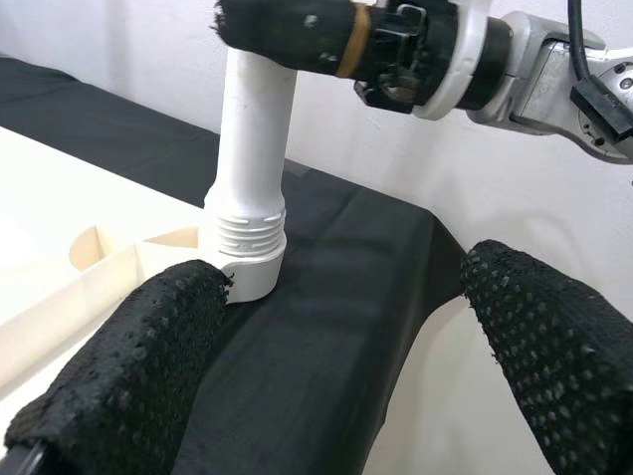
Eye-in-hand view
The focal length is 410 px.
What is the direct line distance between the threaded collar seen at column 244, row 235 and the point at column 86, row 78? -> approximately 0.502 metres
What depth would a depth sensor at the camera report for the threaded collar seen at column 244, row 235? -> approximately 0.306 metres
Is the point at column 310, row 253 nearer the camera than the point at column 491, row 221, or is it the reverse? -> the point at column 310, row 253
Quick one: depth of the point at column 86, row 78? -> approximately 0.623 metres
How far apart are the point at column 25, row 317 and the point at column 132, row 366 in real space, point to point? -> approximately 0.214 metres
